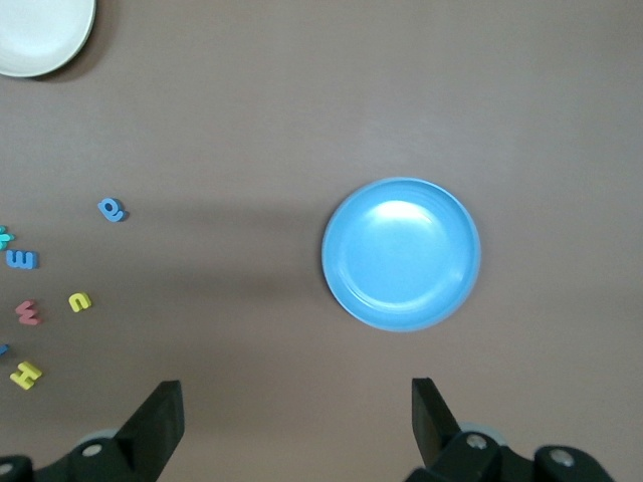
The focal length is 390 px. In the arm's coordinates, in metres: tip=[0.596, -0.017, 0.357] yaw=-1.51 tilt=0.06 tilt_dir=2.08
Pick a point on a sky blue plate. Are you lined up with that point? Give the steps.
Sky blue plate: pixel (400, 248)
Spot straight below the gripper: (327, 251)
Offset right in the image ≈ 0.095 m
Offset up in the image ≈ 0.001 m
Image right, in the arm's axes = (cos(yaw), sin(yaw)) = (cos(-1.51), sin(-1.51)) = (0.061, -0.998)
Image up, in the arm's axes = (-sin(yaw), cos(yaw)) = (0.998, 0.061)
Move = offset right · image right + offset up · image up = 0.095 · (0.061, -0.998) + 0.001 · (0.998, 0.061) = (0.007, -0.095) m
New position = tip + move = (0.596, -0.017) + (0.007, -0.095) = (0.603, -0.112) m
Length of the move = √(0.007² + (-0.095)²) = 0.095 m
Lined up (within 0.02 m)? 0.095 ≥ 0.02, so no
